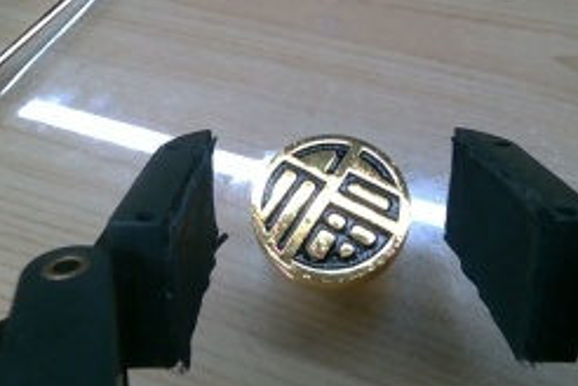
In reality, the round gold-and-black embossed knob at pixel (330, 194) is 0.027 metres wide.
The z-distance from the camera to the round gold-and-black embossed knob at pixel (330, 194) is 0.089 metres.
